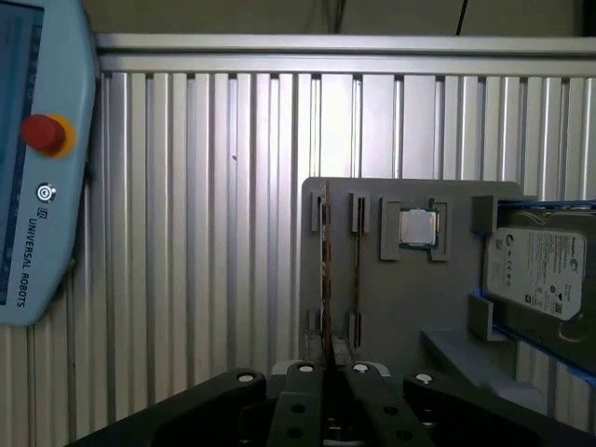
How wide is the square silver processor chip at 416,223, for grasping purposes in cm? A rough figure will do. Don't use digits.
Three centimetres.
